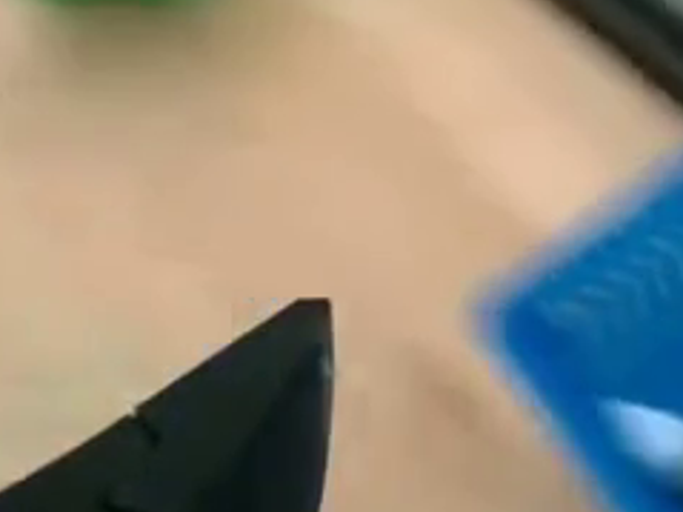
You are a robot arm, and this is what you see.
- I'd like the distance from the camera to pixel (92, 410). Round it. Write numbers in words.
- thirty centimetres
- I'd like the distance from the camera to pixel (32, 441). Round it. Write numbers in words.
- thirty centimetres
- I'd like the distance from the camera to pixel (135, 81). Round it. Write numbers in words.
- thirty-six centimetres
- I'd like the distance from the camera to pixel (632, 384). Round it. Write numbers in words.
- twenty-four centimetres
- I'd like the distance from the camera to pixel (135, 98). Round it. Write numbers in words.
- thirty-six centimetres
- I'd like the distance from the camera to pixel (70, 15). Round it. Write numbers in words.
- forty centimetres
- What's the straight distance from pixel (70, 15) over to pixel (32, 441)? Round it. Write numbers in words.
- nineteen centimetres
